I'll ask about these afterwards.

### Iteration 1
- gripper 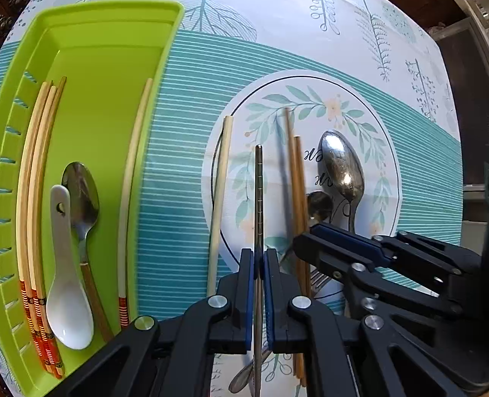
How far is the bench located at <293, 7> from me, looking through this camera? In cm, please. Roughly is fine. 18 cm
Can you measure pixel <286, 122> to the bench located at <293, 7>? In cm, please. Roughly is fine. 14 cm
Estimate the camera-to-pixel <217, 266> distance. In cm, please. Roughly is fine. 16 cm
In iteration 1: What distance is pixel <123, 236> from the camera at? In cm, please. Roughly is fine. 14 cm
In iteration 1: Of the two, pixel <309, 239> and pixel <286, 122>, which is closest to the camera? pixel <309, 239>

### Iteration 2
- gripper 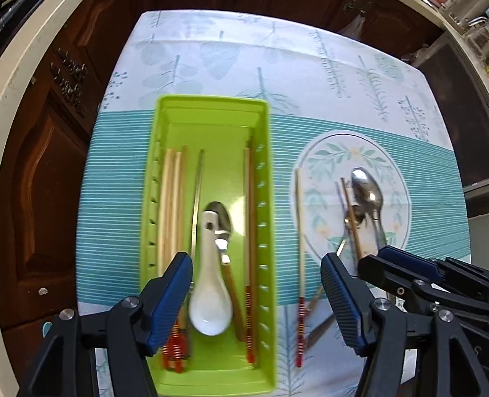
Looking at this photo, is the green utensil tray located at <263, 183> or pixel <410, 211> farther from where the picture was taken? pixel <410, 211>
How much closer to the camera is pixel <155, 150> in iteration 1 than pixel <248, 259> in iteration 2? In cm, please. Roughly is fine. 9 cm
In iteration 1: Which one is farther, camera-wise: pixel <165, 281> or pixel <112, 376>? pixel <165, 281>
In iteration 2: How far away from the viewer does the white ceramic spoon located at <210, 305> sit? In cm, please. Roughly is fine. 21 cm
